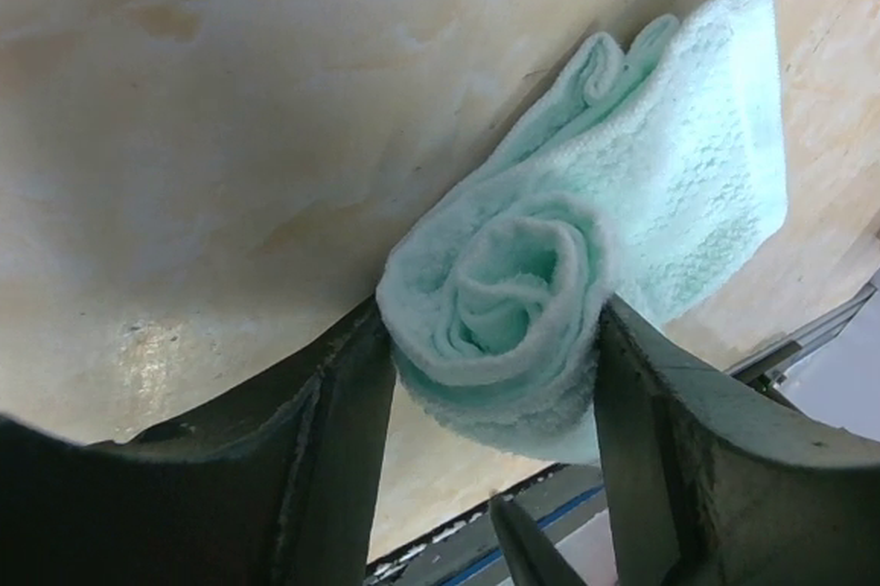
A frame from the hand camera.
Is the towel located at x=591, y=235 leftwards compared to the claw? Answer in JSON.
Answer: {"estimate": false}
